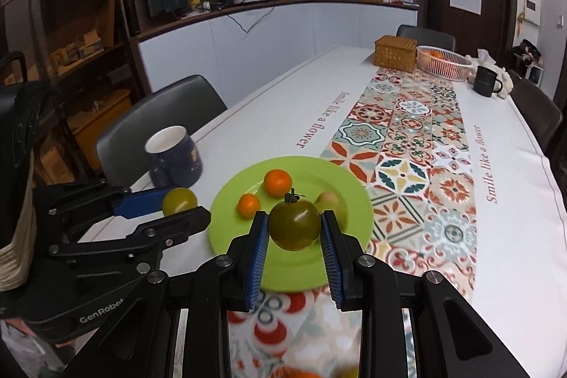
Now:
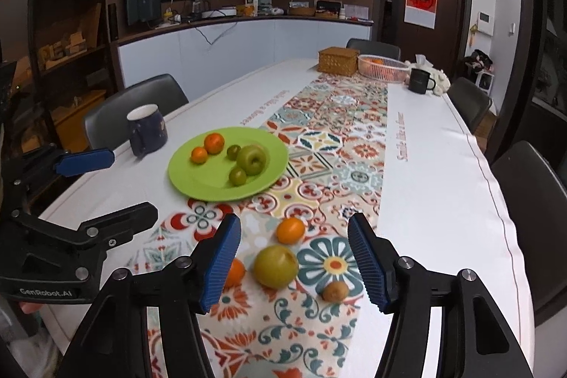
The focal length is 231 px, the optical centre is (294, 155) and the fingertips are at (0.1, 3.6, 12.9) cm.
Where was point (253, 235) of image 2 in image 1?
[333, 333]
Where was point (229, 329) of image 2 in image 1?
out of view
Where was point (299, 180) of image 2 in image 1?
[386, 244]
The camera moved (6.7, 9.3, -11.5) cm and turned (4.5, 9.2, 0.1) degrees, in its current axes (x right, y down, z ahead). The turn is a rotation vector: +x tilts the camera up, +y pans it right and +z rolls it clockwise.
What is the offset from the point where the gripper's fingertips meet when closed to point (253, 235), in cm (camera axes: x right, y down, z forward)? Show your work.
Match in image 1: (333, 333)
Lens distortion: too large to triangulate
Depth by eye ≈ 28.8 cm
Right of the camera ≈ -5.4 cm
Down from the camera ≈ 10.5 cm
From the fingertips = (right, down, depth) - fingertips = (-5.4, 10.5, 28.8) - (0.1, 3.6, 12.9) = (-5.5, 6.9, 15.9) cm
Between the fingers? no
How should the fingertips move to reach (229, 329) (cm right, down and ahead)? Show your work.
Match in image 1: out of view, so can't triangulate
Depth by eye ≈ 18.2 cm
Right of the camera ≈ -6.8 cm
Down from the camera ≈ 18.0 cm
From the fingertips = (right, down, depth) - fingertips = (-6.8, 18.0, 18.2) - (0.1, 3.6, 12.9) = (-6.9, 14.4, 5.3) cm
Between the fingers? no
